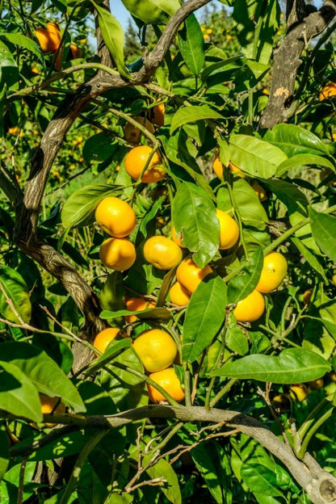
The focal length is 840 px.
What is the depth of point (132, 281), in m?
1.422
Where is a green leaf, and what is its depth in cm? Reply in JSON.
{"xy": [278, 367], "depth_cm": 107.7}
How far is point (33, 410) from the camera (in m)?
0.819
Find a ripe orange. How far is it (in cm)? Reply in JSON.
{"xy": [155, 349], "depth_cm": 122.2}
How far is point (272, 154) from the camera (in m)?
1.271
